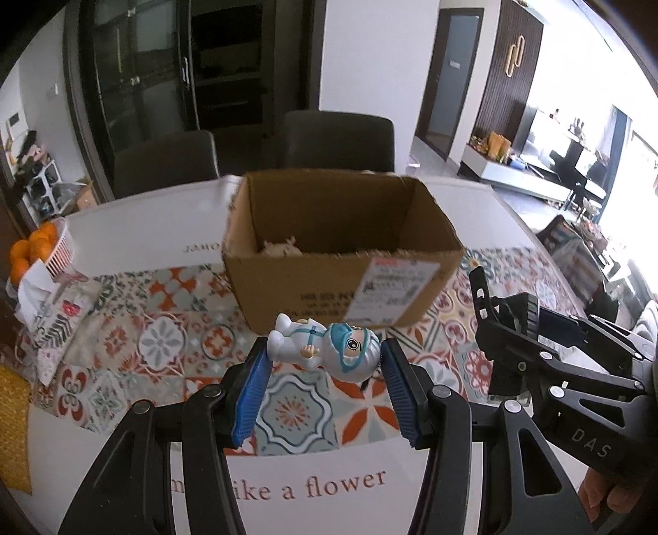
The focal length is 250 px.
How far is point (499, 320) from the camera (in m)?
0.122
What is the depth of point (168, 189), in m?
0.556
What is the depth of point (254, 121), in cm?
275.6
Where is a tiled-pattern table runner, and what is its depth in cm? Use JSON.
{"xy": [161, 335], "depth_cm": 31.1}
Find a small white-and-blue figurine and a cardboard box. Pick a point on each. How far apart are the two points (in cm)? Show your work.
Small white-and-blue figurine: at (348, 352), depth ≈ 10.5 cm
Cardboard box: at (375, 240), depth ≈ 40.9 cm
Difference across the image ≈ 12.0 cm
Depth difference = 40.9 - 10.5 = 30.4 cm
Total distance = √(difference across the image² + depth difference²) = √(12.0² + 30.4²) = 32.7 cm
